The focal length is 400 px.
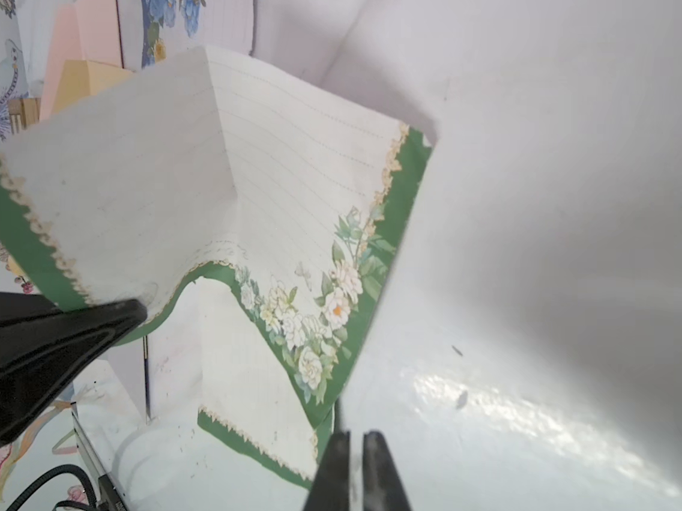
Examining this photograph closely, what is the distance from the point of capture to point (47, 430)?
74.2cm

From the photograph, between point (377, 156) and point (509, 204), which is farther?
point (377, 156)

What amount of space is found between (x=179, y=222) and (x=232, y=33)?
0.087 m

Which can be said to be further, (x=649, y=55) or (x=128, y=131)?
(x=128, y=131)

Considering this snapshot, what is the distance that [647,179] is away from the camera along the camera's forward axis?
8.1 cm

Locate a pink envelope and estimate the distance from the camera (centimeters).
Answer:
[88,26], 33.4 centimeters

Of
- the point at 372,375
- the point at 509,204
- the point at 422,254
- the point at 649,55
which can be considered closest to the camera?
the point at 649,55

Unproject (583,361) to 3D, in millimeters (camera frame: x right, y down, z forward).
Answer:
(59, 24, 98)

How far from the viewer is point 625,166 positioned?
0.083 meters

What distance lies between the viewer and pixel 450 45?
0.107m

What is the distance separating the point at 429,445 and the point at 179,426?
25.0 centimetres

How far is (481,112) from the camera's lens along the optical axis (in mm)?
104

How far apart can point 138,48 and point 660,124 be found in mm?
292

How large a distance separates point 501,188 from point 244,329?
0.156m

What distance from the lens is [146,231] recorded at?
154mm

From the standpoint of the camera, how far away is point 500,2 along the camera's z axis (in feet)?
0.311

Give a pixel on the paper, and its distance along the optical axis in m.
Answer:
(196,182), 0.158 m

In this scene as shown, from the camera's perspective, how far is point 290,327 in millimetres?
184

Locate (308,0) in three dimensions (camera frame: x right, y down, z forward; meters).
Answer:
(-0.012, -0.087, 0.143)
